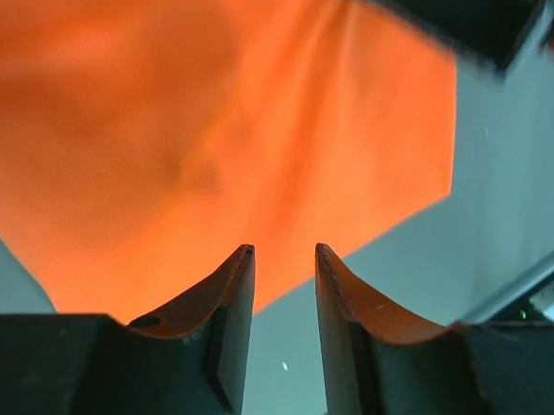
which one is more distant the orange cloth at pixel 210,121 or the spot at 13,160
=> The orange cloth at pixel 210,121
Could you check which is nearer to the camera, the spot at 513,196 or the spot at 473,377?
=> The spot at 473,377
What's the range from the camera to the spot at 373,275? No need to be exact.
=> 12 inches
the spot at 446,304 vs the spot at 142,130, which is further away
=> The spot at 446,304
